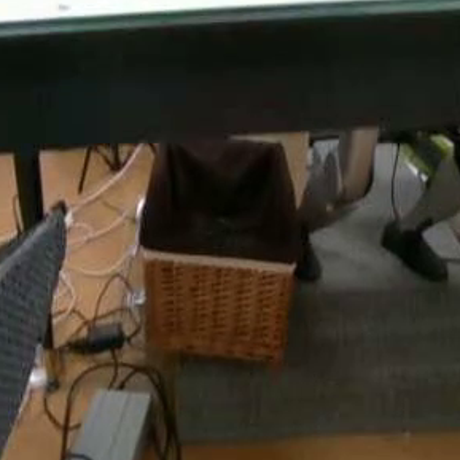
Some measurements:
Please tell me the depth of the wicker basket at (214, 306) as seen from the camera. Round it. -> About 1.04 m.
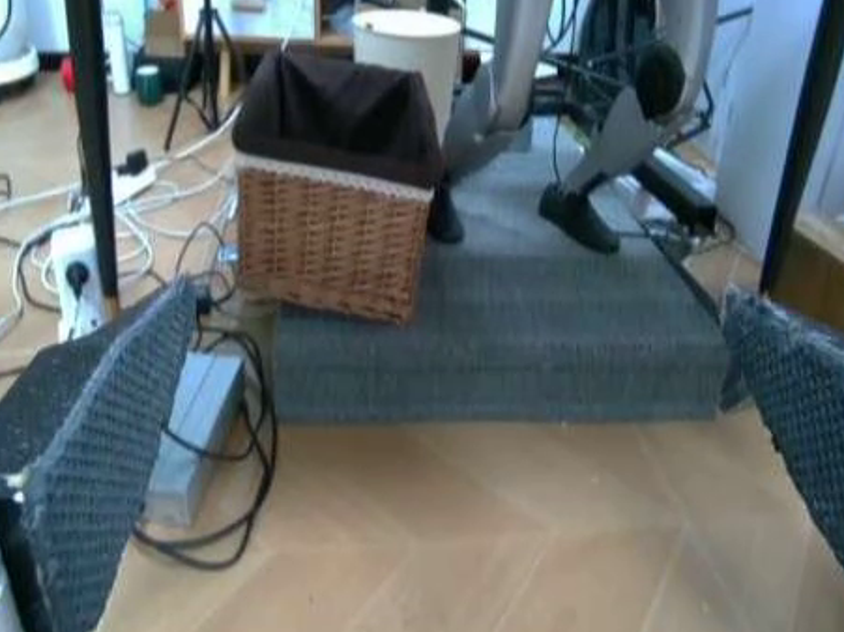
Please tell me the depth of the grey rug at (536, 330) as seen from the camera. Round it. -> About 1.02 m.
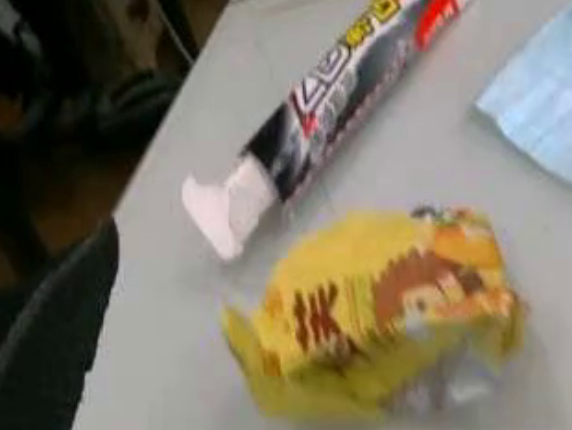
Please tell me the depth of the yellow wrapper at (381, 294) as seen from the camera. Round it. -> About 0.20 m.
